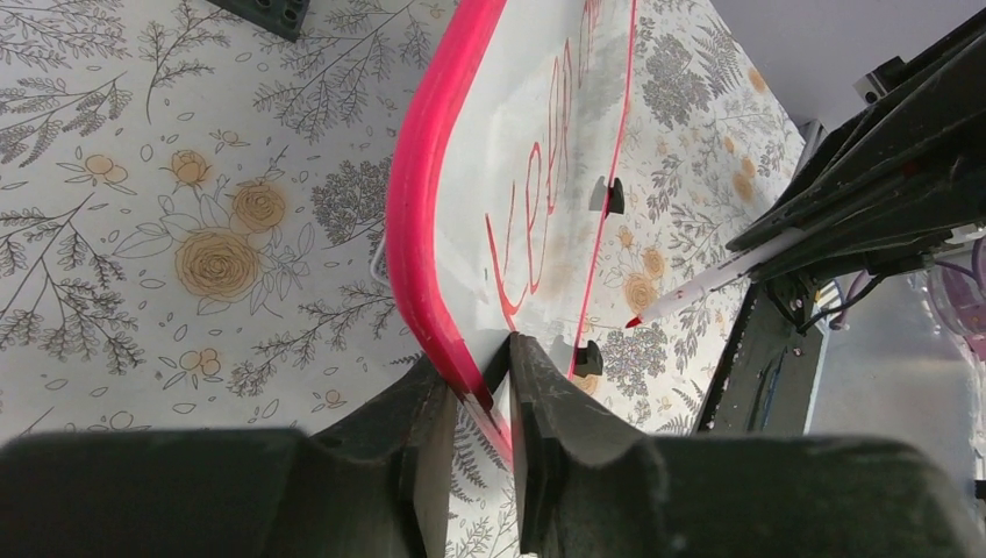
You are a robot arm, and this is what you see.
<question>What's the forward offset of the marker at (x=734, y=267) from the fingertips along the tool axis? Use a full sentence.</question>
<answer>Measured along the approach axis, the fingertips are short of the marker at (x=734, y=267) by 5.9 centimetres.</answer>
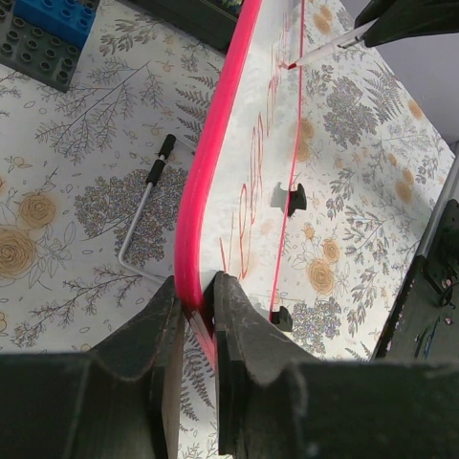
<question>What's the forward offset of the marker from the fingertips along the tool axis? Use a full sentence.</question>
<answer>Measured along the approach axis, the fingertips are short of the marker by 21.8 centimetres.</answer>
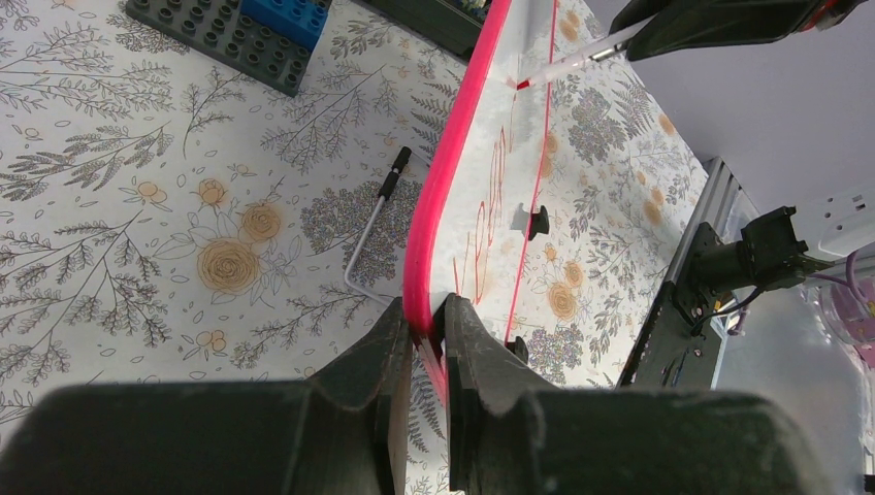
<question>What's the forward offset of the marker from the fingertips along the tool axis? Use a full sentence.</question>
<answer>Measured along the approach axis, the fingertips are short of the marker by 13.7 centimetres.</answer>
